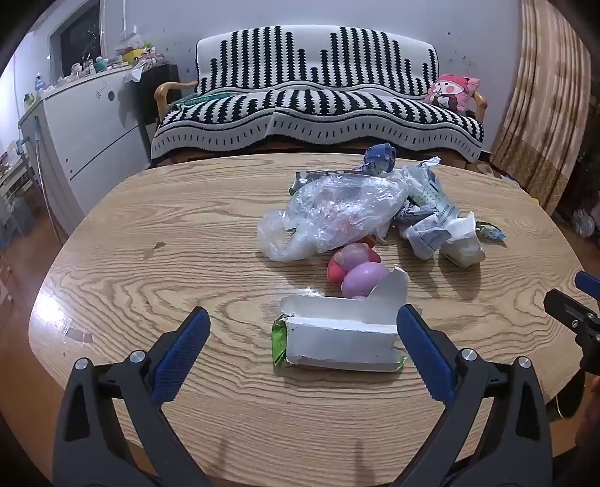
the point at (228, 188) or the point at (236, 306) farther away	The point at (228, 188)
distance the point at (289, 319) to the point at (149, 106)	67in
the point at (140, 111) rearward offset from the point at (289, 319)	37in
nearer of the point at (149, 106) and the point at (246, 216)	The point at (246, 216)
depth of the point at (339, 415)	6in
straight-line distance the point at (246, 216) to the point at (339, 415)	11in
